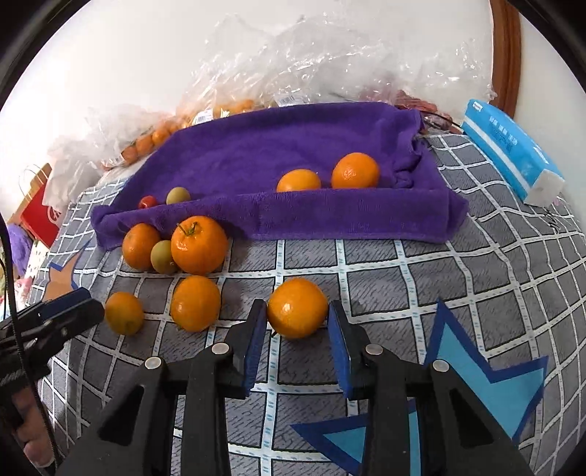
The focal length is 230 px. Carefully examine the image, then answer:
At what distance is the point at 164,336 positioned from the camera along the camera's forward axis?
12.8 cm

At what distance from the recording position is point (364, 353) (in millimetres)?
71

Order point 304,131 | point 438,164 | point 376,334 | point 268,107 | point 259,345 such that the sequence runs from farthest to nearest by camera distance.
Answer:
point 268,107, point 304,131, point 438,164, point 376,334, point 259,345

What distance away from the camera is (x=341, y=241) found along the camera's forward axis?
15.8 cm

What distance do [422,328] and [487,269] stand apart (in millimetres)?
70

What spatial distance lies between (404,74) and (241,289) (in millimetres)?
438

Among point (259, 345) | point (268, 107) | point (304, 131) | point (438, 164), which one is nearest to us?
point (259, 345)

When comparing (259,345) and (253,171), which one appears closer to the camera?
(259,345)

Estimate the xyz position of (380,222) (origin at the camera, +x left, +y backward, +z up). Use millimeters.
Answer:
(-56, -143, 18)

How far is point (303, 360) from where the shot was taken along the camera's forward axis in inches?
4.44

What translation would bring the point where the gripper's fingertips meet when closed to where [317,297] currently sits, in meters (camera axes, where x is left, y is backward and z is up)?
(-0.008, 0.023, 0.014)

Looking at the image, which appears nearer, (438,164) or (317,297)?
(317,297)

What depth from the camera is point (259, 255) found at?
0.532ft

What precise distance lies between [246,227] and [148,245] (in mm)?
86

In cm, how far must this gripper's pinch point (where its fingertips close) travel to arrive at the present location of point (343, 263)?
4.5

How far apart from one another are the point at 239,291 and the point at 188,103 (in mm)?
406

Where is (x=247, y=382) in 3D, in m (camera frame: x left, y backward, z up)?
(0.016, -0.064, -0.043)

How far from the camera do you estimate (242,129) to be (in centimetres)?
28.5

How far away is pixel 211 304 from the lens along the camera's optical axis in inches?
4.84

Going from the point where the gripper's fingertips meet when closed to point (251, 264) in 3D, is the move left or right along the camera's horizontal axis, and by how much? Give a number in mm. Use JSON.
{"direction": "left", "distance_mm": 34}

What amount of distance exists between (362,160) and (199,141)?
25.3 centimetres

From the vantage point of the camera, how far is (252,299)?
140mm

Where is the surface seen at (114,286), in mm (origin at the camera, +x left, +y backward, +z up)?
(173, -160, -35)

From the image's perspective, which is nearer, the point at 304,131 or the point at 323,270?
the point at 323,270

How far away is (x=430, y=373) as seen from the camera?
5.8 centimetres

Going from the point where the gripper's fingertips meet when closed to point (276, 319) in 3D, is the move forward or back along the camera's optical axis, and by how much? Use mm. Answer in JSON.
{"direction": "back", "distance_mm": 25}

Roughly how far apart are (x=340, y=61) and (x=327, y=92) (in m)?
0.056
